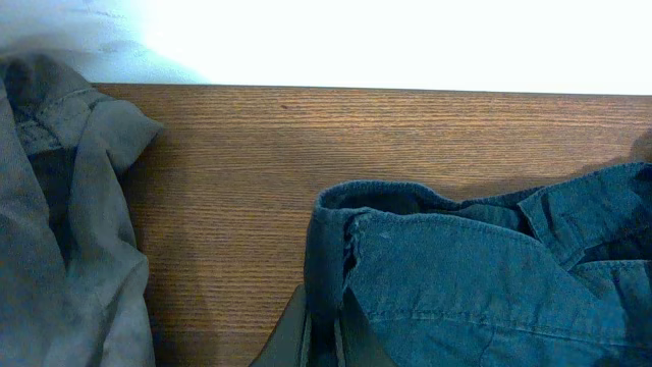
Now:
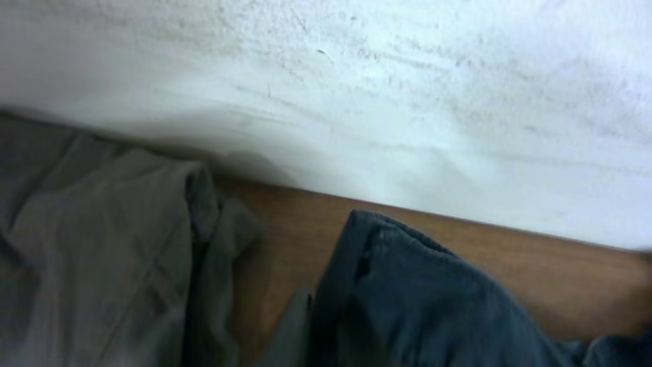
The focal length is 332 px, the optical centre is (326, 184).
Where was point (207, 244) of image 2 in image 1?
[75, 149]
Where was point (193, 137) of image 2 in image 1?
[49, 33]
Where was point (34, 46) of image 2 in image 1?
out of view
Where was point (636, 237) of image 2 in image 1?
[610, 74]
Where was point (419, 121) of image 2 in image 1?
out of view
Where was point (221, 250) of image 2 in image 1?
[96, 155]
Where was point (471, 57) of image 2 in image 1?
out of view
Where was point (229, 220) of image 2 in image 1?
[106, 122]
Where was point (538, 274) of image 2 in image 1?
[496, 136]
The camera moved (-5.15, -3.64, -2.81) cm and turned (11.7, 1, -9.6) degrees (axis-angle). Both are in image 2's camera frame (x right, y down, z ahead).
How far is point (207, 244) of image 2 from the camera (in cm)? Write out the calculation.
In image 1: (75, 149)
Lens distortion: small
Corrected for the turn = (75, 149) rotated by (-11.7, -1, 9.6) degrees = (73, 175)
Shift in x = 73 − 207 = -134 px
Pixels from centre = 73 − 326 = -253 px
Depth = (focal length × move right − pixels from centre × move ahead) / shift = (332 × (-5.15) − (-253) × (-2.81)) / (-134) = (-1709.8 − 710.93) / (-134) = -2420.73 / (-134) = 18.1 cm
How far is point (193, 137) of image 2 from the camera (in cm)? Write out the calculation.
In image 1: (49, 33)
Lens distortion: small
Corrected for the turn = (49, 33) rotated by (-11.7, -1, 9.6) degrees = (84, 67)
Shift in x = 84 − 193 = -109 px
Pixels from centre = 84 − 326 = -242 px
Depth = (focal length × move right − pixels from centre × move ahead) / shift = (332 × (-5.15) − (-242) × (-2.81)) / (-109) = (-1709.8 − 680.02) / (-109) = -2389.82 / (-109) = 21.9 cm
